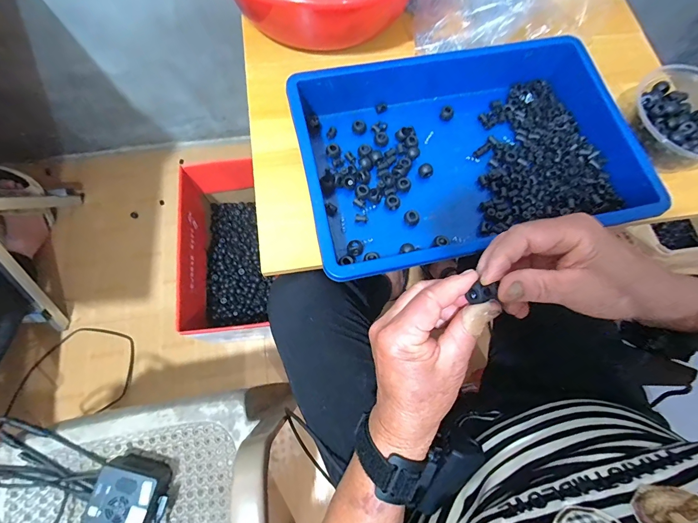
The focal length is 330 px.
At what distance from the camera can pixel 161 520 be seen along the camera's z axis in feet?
1.527

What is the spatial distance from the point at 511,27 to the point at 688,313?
0.430 meters

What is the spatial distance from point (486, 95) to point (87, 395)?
101.7 cm

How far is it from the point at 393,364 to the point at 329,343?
149mm

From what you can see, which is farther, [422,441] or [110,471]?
[110,471]

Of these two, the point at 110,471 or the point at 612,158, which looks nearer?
the point at 612,158

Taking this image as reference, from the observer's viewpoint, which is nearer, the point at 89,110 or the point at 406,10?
the point at 406,10

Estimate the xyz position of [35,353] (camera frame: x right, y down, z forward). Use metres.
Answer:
(-0.765, 0.224, 0.816)

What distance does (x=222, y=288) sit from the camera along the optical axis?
798 mm

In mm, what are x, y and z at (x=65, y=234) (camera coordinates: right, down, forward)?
(-757, -71, 893)

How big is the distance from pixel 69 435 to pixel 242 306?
376 mm

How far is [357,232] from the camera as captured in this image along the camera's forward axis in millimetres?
388

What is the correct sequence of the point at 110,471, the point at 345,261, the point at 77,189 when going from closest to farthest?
1. the point at 345,261
2. the point at 110,471
3. the point at 77,189

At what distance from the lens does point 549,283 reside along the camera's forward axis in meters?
0.221

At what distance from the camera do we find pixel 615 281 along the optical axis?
21.6 centimetres

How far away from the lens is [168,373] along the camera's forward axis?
808 mm

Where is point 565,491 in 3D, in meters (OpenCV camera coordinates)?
(0.140, 0.149, 0.216)

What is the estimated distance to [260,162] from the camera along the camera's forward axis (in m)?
0.411

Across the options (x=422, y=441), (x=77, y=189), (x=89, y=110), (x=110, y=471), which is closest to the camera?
(x=422, y=441)

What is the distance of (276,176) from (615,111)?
1.316 feet

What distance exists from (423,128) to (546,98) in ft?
0.562

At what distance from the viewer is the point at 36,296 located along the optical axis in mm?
740

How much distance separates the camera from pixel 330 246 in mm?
320
